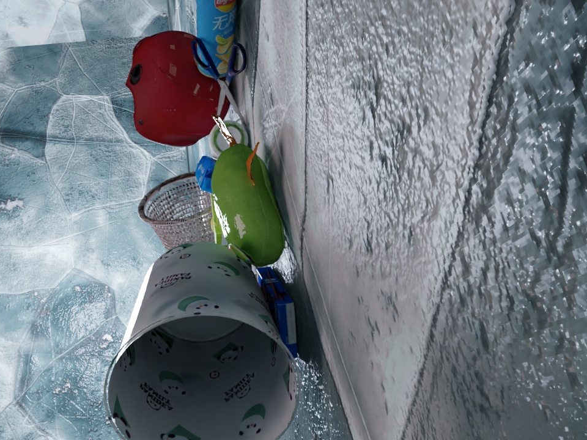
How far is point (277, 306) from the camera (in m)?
0.828
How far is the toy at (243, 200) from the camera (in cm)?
81.1
